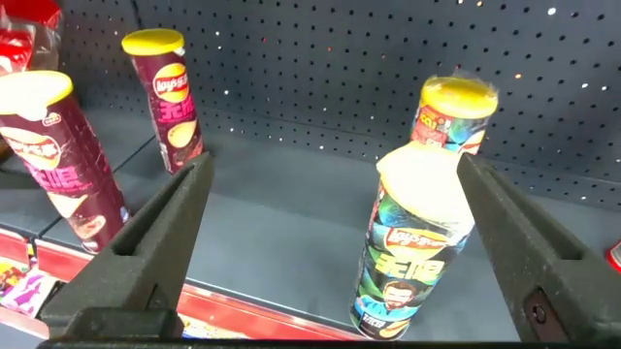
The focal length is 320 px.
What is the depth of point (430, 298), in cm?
36.6
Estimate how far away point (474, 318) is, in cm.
35.2
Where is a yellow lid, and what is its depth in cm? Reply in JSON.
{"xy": [156, 42], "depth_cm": 37.3}
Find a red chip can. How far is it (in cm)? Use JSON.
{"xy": [46, 131], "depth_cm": 27.7}
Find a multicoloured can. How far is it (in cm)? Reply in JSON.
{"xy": [458, 105], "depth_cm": 29.3}
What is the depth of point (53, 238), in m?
0.410
